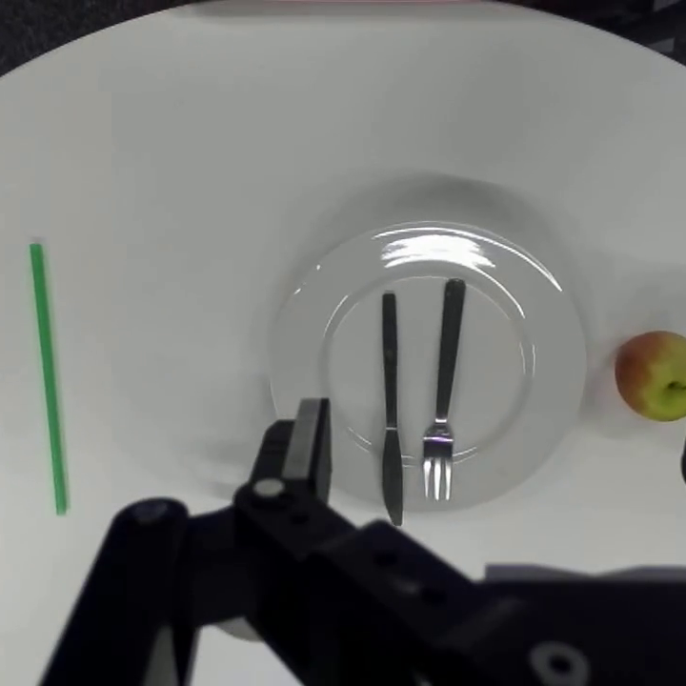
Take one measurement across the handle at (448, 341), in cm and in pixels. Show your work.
Physical size ≈ 12.0 cm
Endpoints: (441, 422), (455, 279)
Size in pixels = √((455 − 441)² + (422 − 279)²) = 144 px
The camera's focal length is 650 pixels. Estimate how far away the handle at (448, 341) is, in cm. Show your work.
Depth = focal length × physical size ÷ size in pixels = 650 × 12.0 ÷ 144 = 54.2 cm
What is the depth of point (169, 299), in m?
0.534
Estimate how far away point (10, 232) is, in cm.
52.0
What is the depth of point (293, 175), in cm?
50.1
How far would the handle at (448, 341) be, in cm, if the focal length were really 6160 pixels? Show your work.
Depth = focal length × physical size ÷ size in pixels = 6160 × 12.0 ÷ 144 = 513.3 cm
